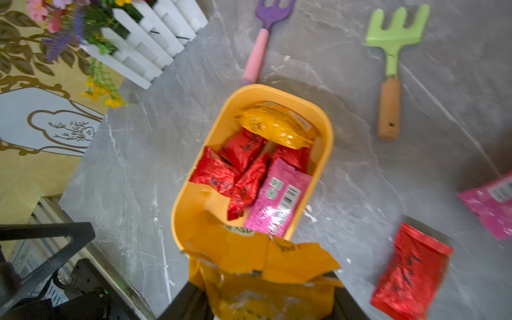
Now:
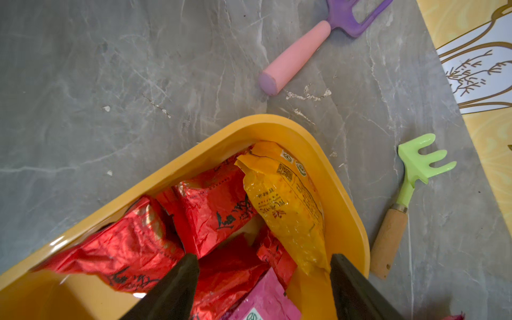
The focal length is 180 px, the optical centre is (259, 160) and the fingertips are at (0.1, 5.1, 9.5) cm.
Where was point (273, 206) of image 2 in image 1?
[254, 123]
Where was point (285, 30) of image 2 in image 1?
[247, 52]
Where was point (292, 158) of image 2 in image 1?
[267, 102]
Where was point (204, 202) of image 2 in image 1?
[234, 144]
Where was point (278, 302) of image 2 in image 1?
[291, 173]
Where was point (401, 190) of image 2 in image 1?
[386, 66]
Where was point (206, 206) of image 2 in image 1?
[235, 145]
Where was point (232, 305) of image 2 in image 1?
[260, 178]
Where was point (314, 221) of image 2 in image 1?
[277, 117]
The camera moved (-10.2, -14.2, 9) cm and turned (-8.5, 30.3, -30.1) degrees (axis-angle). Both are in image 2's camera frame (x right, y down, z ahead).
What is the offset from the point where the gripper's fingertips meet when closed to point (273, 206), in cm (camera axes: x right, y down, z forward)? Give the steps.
Match in image 1: (254, 123)
Lens distortion: small
Without the rotation = (254, 123) rotated by (8.5, -30.3, 30.1) degrees = (183, 63)
Shift in y = 63 − 206 = -143 px
Pixels from centre = 63 − 160 = -97 px
Depth = (focal length × move down − pixels from centre × move ahead) ÷ shift = (180 × (-14.2) − (-97) × 9) ÷ (-143) = (-2556 − (-873)) ÷ (-143) = -1683 ÷ (-143) = 11.8 cm
Right of the camera ≈ 0.9 cm
Down from the camera ≈ 2.8 cm
Offset = (right, down, depth) − fingertips = (0.9, 2.8, 11.8) − (0.1, 5.1, 9.5) = (0.8, -2.3, 2.3) cm
Between the fingers? no
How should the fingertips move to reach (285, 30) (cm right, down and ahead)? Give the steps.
Match in image 1: (247, 52)
Lens distortion: small, but non-square pixels can throw off triangulation
Depth by eye ≈ 20.5 cm
Right of the camera ≈ 2.9 cm
Down from the camera ≈ -13.9 cm
Offset = (right, down, depth) − fingertips = (2.9, -13.9, 20.5) − (0.1, 5.1, 9.5) = (2.8, -19.0, 11.0) cm
Between the fingers? no
